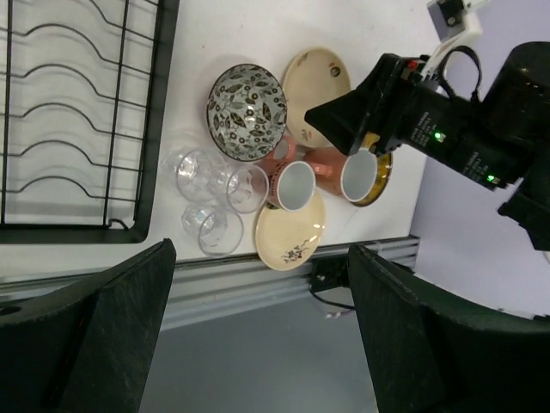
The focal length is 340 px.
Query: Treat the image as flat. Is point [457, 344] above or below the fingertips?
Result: Below
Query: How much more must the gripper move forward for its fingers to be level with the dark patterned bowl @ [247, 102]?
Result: Around 32.1 cm
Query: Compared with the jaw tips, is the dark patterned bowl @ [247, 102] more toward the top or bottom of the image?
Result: Top
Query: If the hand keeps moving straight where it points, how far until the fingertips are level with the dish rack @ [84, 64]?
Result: Around 23.4 cm
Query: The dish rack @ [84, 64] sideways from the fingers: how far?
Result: 18.3 cm to the left
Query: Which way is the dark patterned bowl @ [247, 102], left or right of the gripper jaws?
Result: Left
